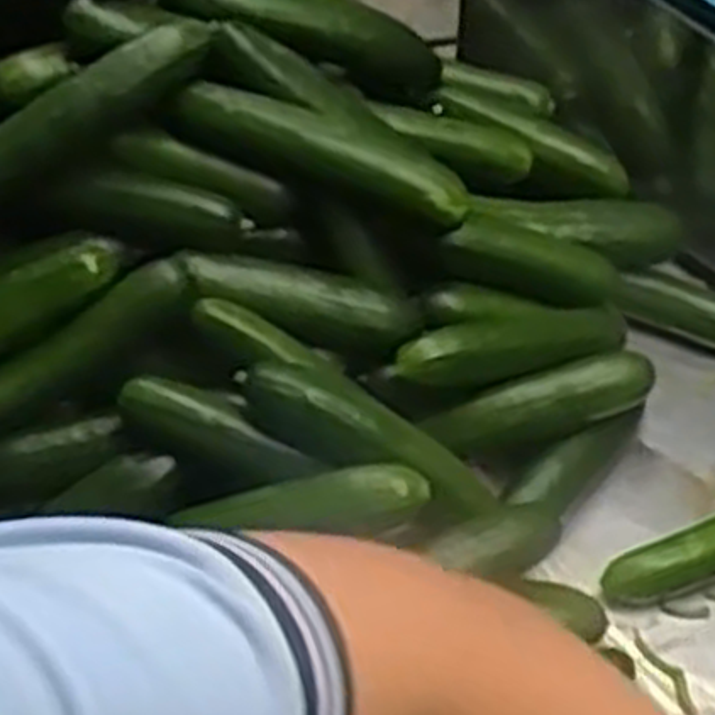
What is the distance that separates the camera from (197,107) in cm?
62.4

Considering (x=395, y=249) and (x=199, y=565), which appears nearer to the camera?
(x=199, y=565)

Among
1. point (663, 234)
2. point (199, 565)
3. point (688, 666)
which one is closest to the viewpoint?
point (199, 565)

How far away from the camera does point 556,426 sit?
0.637 metres

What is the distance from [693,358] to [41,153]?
34.4 centimetres

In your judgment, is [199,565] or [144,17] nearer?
[199,565]

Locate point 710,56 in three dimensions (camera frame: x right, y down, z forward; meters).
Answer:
(0.201, -0.171, 0.768)

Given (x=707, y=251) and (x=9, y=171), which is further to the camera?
(x=707, y=251)

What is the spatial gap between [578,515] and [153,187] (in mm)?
256

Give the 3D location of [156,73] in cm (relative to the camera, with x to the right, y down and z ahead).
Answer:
(-9.1, -12.8, 61.5)

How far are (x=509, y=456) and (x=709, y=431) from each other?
11.6cm

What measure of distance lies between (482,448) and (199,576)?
0.324 metres

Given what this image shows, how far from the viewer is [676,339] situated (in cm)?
70.2

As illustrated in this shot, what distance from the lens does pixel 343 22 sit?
69.2 cm

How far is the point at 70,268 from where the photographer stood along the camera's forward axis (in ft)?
1.989

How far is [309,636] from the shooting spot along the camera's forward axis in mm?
337

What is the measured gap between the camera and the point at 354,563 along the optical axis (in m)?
0.376

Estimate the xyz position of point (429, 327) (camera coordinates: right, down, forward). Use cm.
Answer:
(3.4, -1.4, 63.2)

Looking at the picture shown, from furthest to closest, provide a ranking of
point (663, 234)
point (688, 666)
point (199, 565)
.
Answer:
point (663, 234), point (688, 666), point (199, 565)

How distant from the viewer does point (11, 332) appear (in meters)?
0.613

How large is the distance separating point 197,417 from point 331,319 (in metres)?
0.081

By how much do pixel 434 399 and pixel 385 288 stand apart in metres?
0.061

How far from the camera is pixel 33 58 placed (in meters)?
0.646
